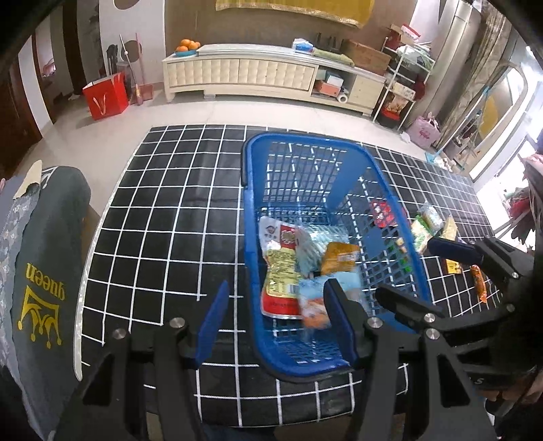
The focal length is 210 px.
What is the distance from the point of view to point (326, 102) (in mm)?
1437

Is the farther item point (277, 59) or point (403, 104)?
point (403, 104)

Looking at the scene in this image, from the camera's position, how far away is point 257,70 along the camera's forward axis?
118.2cm

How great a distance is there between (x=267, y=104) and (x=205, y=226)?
1.40m

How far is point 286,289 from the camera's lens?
0.27 meters

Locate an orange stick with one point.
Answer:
(479, 283)

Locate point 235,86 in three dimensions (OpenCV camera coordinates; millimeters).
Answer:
(-297, -1055, 1282)

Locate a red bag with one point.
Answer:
(105, 97)

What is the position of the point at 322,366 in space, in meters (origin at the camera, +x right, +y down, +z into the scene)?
(0.034, 0.099, 0.121)

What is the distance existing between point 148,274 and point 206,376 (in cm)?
16.4

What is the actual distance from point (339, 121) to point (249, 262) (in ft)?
5.19

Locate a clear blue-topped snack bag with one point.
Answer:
(312, 299)

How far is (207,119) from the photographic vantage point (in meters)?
1.19

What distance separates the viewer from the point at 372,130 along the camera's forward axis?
56.34 inches

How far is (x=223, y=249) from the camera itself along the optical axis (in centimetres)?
29.7

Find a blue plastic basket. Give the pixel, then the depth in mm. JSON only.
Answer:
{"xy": [400, 244], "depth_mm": 206}

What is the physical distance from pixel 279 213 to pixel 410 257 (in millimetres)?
216

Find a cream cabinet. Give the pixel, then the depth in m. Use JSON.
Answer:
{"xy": [258, 76], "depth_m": 1.234}

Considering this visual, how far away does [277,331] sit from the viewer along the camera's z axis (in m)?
0.25

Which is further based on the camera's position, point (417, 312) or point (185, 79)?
point (185, 79)

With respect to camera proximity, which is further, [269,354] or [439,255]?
[439,255]

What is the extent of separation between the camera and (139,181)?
13.28 inches
